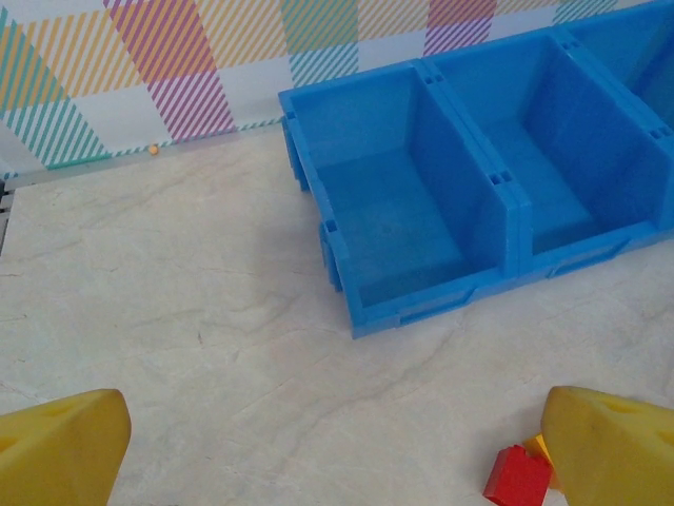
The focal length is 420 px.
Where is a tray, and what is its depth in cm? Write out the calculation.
Position in the image: (421, 211)
Edges: (475, 46), (532, 281)
Apparent span = √((532 − 475)² + (281 − 46)²) = 242 px
True span ≈ 24.9 cm
Depth = focal length × true span / apparent span = 420 × 24.9 / 242 = 43.2 cm
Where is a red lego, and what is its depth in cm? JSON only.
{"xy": [518, 478], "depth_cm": 30.5}
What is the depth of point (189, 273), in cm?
44.2
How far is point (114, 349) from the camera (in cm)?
40.3
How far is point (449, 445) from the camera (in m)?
0.34
